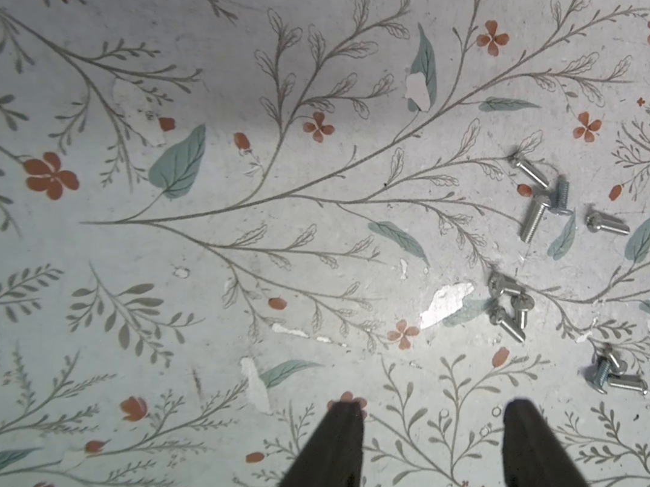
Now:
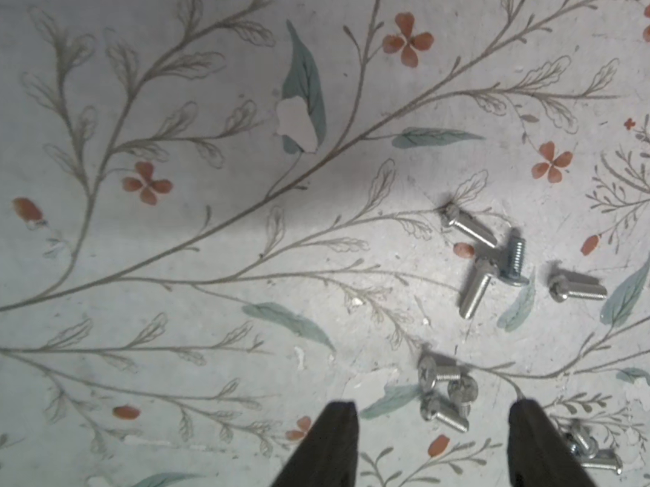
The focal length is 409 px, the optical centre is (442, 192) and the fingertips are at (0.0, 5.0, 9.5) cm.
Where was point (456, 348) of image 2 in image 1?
[516, 270]
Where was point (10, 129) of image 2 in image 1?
[242, 85]
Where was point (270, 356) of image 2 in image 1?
[383, 265]
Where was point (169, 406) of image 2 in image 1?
[308, 301]
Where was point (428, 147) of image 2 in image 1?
[502, 111]
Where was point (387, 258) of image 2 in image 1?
[470, 193]
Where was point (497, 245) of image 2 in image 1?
[548, 187]
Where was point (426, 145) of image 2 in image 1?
[501, 110]
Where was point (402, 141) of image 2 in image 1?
[485, 106]
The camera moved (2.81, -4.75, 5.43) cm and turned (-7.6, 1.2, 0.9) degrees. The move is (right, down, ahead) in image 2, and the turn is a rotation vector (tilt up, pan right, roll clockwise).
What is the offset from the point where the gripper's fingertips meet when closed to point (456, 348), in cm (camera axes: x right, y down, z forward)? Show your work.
Same point in image 1: (516, 270)
Lens distortion: small
Corrected for the turn = (516, 270) rotated by (7.6, -1.2, -0.9) degrees = (507, 214)
Disparity in y = 214 - 348 = -134 px
Pixels from centre = 214 - 192 = 22 px
Depth = (focal length * move down - pixels from centre * move ahead) / disparity = (409 * (-4.75) - 22 * 5.43) / (-134) = (-1942.75 - 119.46) / (-134) = -2062.21 / (-134) = 15.4 cm
Right of the camera ≈ 0.5 cm
Down from the camera ≈ 5.5 cm
Offset = (right, down, depth) - fingertips = (0.5, 5.5, 15.4) - (0.0, 5.0, 9.5) = (0.5, 0.5, 5.9) cm
If I closed now, would that point be between the fingertips? no
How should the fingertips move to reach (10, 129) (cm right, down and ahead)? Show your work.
Same point in image 1: (242, 85)
Lens distortion: small
Corrected for the turn = (242, 85) rotated by (7.6, -1.2, -0.9) degrees = (220, 27)
Disparity in x = 220 - 10 = 210 px
Pixels from centre = 220 - 442 = -222 px
Depth = (focal length * move right - pixels from centre * move ahead) / disparity = (409 * 2.81 - (-222) * 5.43) / 210 = (1149.29 - (-1205.46)) / 210 = 2354.75 / 210 = 11.2 cm
Right of the camera = (x - centre x) * depth / focal length = (10 - 442) * 11.2 / 409 = -11.8 cm
Down from the camera = (y - centre y) * depth / focal length = (129 - 192) * 11.2 / 409 = -1.7 cm
Offset = (right, down, depth) - fingertips = (-11.8, -1.7, 11.2) - (0.0, 5.0, 9.5) = (-11.8, -6.7, 1.7) cm
If I closed now, would that point be between the fingertips? no
